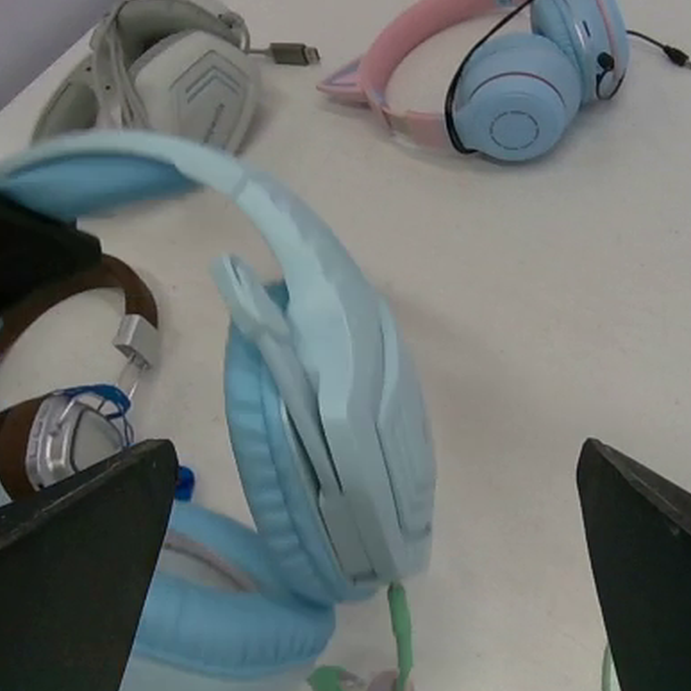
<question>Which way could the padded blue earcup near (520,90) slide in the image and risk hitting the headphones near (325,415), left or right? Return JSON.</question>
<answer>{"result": "left"}</answer>
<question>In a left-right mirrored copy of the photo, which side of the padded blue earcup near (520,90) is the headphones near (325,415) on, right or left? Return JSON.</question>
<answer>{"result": "right"}</answer>
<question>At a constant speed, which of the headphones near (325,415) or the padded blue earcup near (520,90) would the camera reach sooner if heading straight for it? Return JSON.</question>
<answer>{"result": "the headphones"}</answer>
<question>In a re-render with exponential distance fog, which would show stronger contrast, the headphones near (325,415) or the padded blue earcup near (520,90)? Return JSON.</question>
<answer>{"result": "the headphones"}</answer>
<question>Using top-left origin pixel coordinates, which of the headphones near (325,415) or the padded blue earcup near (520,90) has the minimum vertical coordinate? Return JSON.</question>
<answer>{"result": "the padded blue earcup"}</answer>
